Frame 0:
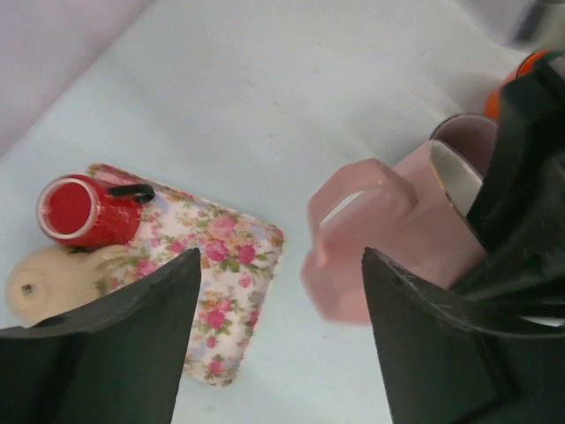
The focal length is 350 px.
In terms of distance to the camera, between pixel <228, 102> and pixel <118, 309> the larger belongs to pixel <228, 102>.
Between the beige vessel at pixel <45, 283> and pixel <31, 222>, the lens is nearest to the beige vessel at pixel <45, 283>.
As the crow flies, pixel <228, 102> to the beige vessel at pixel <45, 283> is 31.4cm.
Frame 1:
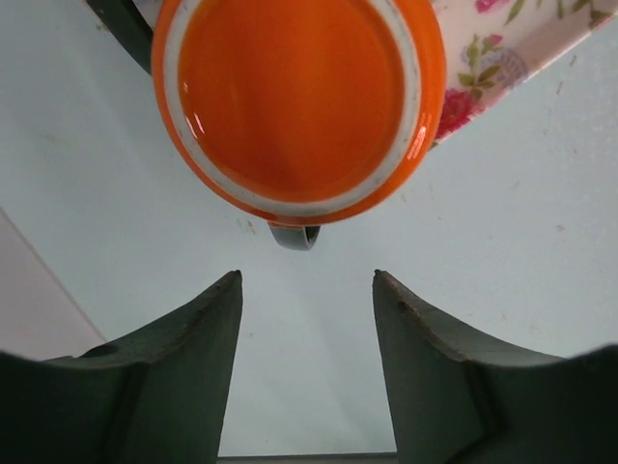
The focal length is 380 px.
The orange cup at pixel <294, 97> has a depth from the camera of 10.2cm.
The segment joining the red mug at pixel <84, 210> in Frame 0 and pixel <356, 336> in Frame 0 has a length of 35.4cm.
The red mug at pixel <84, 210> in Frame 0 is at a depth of 38.5cm.
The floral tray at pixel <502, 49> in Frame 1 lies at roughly 15.9cm from the camera.
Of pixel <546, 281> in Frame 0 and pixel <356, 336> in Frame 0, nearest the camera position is pixel <546, 281> in Frame 0.
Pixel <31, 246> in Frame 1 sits 27.3cm from the camera.
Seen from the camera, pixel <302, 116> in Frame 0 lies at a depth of 46.7cm.
